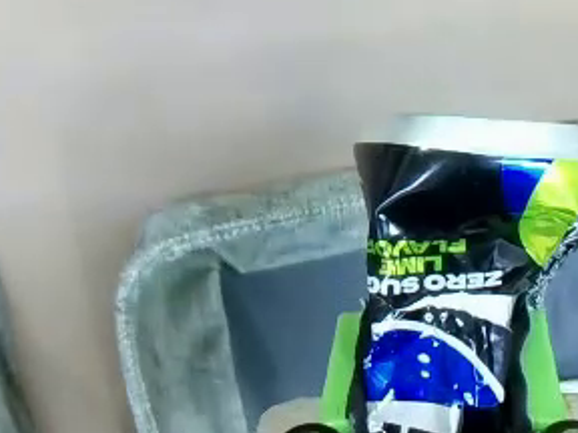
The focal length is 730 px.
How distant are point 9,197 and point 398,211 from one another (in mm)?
254

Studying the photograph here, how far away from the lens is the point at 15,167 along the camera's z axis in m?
0.33

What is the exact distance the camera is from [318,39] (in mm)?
336

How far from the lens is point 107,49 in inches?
12.79

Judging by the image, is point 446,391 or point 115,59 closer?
point 446,391

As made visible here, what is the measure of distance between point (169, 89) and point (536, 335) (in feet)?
0.79

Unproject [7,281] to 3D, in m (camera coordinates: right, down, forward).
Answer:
(-0.135, 0.032, 0.330)

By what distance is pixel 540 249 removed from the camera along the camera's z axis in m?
0.12

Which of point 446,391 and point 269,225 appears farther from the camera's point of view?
point 269,225

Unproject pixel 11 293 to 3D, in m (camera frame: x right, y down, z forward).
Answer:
(-0.133, 0.038, 0.331)

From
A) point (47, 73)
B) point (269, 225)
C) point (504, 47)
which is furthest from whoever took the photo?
point (504, 47)

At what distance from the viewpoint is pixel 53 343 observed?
0.34 m

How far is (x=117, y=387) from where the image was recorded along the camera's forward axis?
13.41 inches

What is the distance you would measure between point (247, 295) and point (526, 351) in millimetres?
220

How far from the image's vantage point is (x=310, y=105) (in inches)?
13.34

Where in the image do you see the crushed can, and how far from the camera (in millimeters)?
(462, 319), 120 millimeters

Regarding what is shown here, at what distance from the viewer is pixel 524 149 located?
113mm

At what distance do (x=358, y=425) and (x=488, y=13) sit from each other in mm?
276
